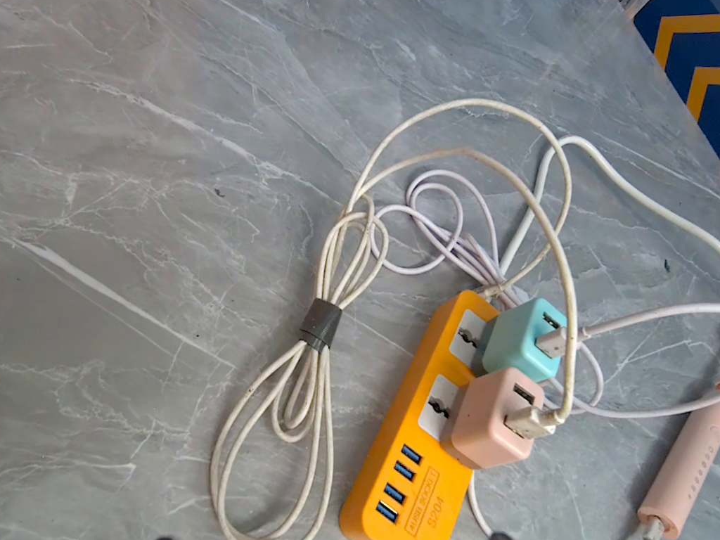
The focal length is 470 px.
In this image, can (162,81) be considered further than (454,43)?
No

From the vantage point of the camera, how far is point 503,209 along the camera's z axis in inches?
16.00

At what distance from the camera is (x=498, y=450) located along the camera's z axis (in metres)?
0.229

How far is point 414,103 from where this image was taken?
41.8 centimetres

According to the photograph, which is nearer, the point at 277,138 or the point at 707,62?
the point at 277,138

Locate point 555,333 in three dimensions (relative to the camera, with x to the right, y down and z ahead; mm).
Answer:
(106, 33, 264)

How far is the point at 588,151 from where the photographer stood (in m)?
0.461

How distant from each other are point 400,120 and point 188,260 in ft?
0.702

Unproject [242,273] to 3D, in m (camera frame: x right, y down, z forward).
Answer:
(-0.074, 0.002, 0.292)

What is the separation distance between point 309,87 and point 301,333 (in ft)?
0.645

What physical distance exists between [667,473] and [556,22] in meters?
0.459

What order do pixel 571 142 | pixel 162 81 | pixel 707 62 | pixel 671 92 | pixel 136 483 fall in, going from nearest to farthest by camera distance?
pixel 136 483, pixel 162 81, pixel 571 142, pixel 671 92, pixel 707 62

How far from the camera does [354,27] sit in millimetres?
429

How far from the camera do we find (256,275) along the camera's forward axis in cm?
29.5

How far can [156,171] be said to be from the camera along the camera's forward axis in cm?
29.8

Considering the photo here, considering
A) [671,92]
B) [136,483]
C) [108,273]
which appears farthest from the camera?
[671,92]

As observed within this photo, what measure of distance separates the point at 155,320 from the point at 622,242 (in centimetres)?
40.5

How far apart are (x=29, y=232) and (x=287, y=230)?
0.149 m

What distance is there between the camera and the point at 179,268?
0.278 meters

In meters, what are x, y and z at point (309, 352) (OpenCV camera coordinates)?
(-0.032, 0.047, 0.282)

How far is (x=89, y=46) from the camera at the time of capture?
31.7 centimetres

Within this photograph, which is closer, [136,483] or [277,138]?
[136,483]

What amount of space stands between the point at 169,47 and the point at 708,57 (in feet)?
2.170
